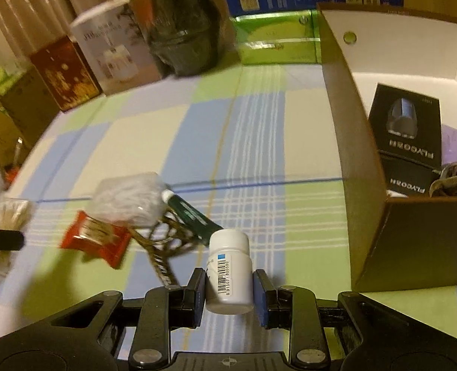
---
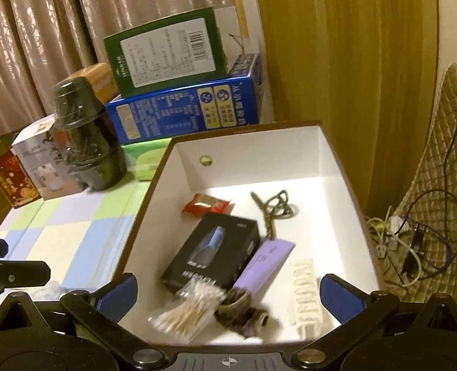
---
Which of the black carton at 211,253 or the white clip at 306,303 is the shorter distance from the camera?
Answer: the white clip
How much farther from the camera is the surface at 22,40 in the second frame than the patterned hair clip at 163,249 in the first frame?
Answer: 88.2 cm
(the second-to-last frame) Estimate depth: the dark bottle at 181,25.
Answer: about 40.2 cm
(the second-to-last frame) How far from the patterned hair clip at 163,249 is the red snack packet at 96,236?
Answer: about 7.1 cm
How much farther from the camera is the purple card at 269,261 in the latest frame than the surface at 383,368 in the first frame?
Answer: 30.2 cm
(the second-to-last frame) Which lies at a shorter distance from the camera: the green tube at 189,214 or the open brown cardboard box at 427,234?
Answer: the open brown cardboard box
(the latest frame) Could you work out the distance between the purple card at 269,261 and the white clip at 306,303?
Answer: about 9.4 cm
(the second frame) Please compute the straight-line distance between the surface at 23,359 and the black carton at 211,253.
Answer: about 30.1 cm
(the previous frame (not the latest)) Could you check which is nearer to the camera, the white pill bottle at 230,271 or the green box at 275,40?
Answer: the white pill bottle
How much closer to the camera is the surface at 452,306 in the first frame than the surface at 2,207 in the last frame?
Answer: 89.6 cm
